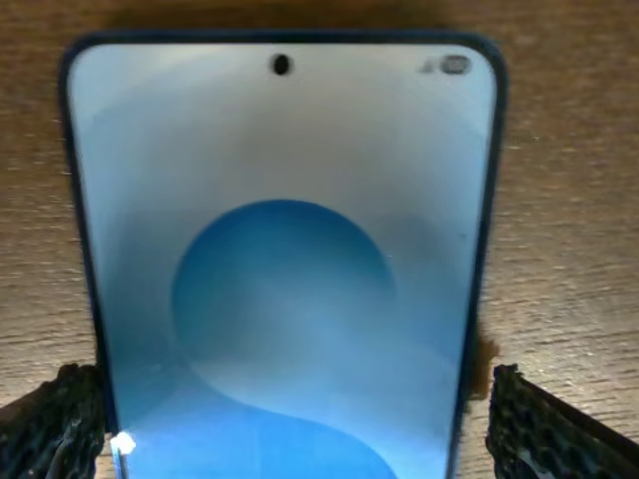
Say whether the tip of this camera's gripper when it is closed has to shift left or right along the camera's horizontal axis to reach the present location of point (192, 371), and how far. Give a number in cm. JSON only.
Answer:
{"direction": "left", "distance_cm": 2.3}

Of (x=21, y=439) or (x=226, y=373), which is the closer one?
(x=21, y=439)

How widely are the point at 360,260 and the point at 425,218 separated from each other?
0.57 inches

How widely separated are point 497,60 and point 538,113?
15 mm

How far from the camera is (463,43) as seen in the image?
7.3 centimetres

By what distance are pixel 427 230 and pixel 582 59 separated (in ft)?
0.144

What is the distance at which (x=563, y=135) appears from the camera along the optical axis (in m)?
0.087

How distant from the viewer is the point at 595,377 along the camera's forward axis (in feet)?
0.338

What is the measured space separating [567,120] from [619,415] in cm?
7.4

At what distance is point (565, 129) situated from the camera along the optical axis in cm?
8.6

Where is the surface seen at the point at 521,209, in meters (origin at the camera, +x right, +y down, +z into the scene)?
(0.042, -0.006, 0.091)

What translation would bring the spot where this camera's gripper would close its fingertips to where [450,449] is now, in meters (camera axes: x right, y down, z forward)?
(0.033, 0.013, 0.002)

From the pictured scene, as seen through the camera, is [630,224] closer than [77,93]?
No

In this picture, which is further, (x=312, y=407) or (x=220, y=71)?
(x=312, y=407)

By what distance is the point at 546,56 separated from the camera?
8.2 centimetres

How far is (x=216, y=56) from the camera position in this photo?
0.071 m

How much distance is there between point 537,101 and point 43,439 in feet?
0.356

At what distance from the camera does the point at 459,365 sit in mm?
91

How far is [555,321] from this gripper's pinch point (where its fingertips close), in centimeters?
5.9

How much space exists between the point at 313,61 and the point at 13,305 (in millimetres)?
81

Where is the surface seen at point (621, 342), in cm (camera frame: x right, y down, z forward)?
(7.0, 2.4, 10.1)

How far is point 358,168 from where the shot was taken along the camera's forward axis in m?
0.078

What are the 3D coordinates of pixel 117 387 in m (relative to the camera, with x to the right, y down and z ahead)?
(-0.043, 0.032, 0.090)

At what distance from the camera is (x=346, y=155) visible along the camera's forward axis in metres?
0.077
